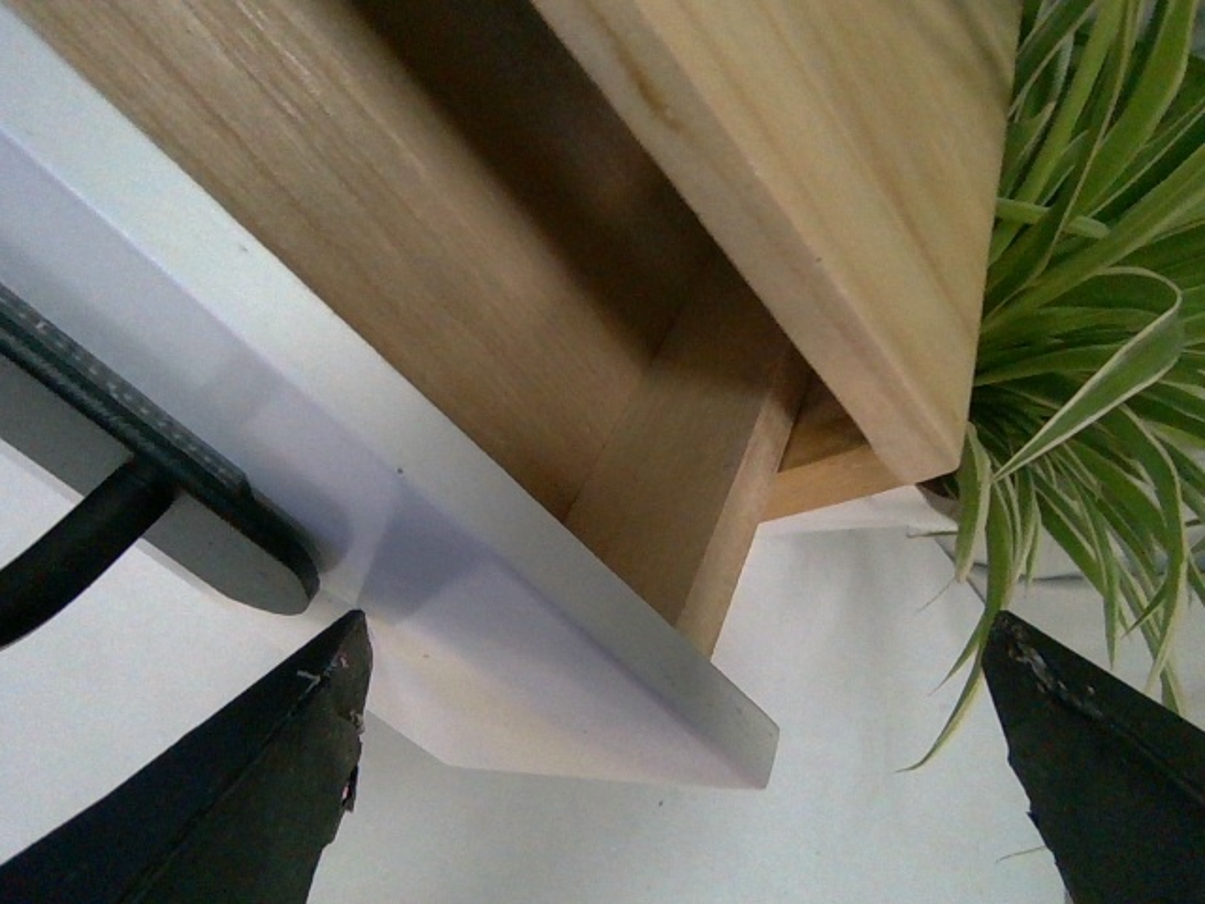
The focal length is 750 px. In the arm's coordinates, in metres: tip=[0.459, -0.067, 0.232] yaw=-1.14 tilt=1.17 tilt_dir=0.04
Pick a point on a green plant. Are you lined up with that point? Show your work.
Green plant: at (1092, 304)
Spot straight below the gripper: (661, 629)
Gap right in the picture ≈ 0.179 m
Gap up in the picture ≈ 0.139 m
Picture right, in the arm's axes = (cos(yaw), sin(yaw)) = (cos(-1.14), sin(-1.14)) = (0.418, -0.909)
Picture up, in the arm's axes = (-sin(yaw), cos(yaw)) = (0.909, 0.418)
Move = gap right × picture right + gap up × picture up = 0.179 × (0.418, -0.909) + 0.139 × (0.909, 0.418) = (0.201, -0.105) m
New position = tip + move = (0.459, -0.067) + (0.201, -0.105) = (0.660, -0.172) m
Length of the move = √(0.201² + (-0.105)²) = 0.227 m
Lined up (within 0.02 m)? 0.227 ≥ 0.02, so no
